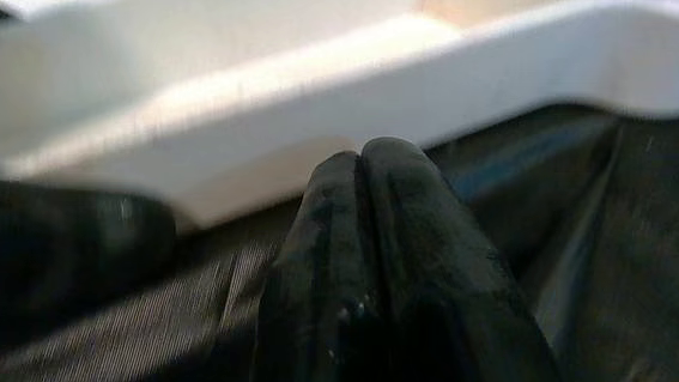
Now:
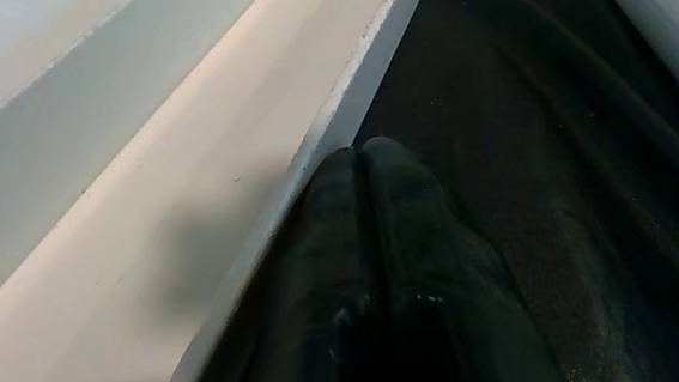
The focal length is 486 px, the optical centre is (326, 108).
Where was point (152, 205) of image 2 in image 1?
hidden
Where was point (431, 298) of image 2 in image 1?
on the gripper
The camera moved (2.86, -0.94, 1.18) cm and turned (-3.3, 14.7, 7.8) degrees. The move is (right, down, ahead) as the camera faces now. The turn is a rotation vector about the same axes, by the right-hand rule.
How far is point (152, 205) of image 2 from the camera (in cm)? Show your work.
Match in image 1: hidden, so can't triangulate
Depth by eye ≈ 12.9 cm
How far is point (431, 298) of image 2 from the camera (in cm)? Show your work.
Match in image 1: it moves with the camera, so can't triangulate
Depth by eye ≈ 5.7 cm
